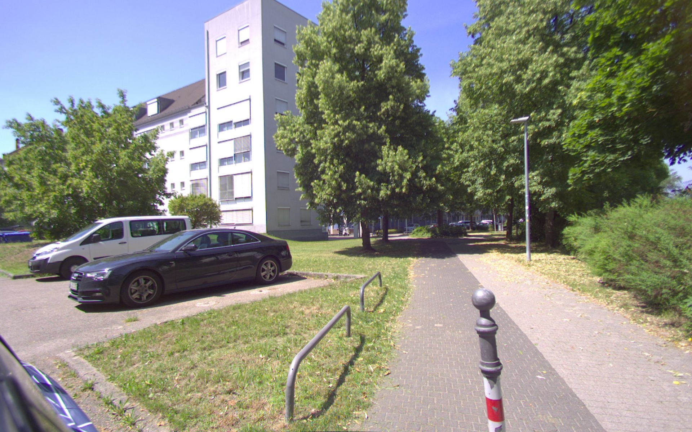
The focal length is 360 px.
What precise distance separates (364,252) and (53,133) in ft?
66.3

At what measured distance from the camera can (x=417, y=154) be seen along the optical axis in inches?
599

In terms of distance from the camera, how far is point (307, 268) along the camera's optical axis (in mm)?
10944

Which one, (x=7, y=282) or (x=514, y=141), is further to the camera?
(x=514, y=141)

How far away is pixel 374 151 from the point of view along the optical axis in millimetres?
14729

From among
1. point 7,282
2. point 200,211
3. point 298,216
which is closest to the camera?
point 7,282

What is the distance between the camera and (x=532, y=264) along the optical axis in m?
10.7

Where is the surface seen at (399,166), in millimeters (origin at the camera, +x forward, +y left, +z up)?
(13530, -2208, 1771)

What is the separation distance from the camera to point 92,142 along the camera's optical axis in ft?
63.0

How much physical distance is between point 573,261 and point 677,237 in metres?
7.14

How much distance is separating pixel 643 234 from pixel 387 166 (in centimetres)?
850

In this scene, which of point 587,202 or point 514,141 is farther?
point 587,202

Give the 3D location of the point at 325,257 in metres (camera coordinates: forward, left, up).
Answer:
(15.21, 0.62, -1.74)

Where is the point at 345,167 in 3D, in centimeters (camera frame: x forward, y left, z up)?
(1445, -21, 183)

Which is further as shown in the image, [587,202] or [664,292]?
[587,202]

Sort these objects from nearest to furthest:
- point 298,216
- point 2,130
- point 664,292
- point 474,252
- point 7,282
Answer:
point 664,292, point 7,282, point 474,252, point 2,130, point 298,216

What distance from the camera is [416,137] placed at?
1655cm

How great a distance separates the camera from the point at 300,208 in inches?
1279

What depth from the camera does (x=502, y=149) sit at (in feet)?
45.5

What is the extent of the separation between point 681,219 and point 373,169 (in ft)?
34.2

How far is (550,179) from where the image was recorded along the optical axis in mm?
12883

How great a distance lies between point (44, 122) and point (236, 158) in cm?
1484

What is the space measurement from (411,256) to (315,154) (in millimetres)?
5656
